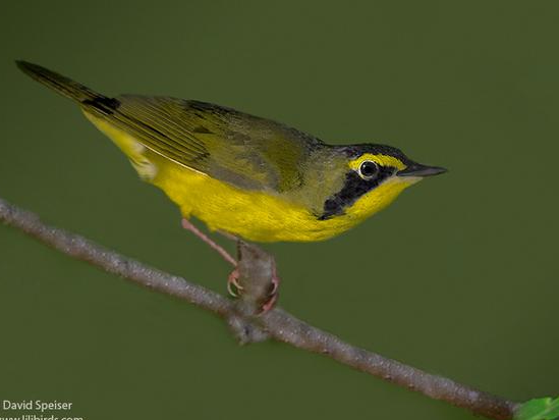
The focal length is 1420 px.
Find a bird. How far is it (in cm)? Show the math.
Position in the image: (242, 167)
Edge pixels: (16, 63), (383, 207)
Span in pixels = √((383 − 16)² + (207 − 63)²) = 394 px
Real span ≈ 11.5 cm
Distance from the camera = focal length × real span ÷ span in pixels = 1420 × 11.5 ÷ 394 = 41.4 cm
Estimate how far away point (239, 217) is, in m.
0.416
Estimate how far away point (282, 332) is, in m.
0.376
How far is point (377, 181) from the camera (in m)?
0.400
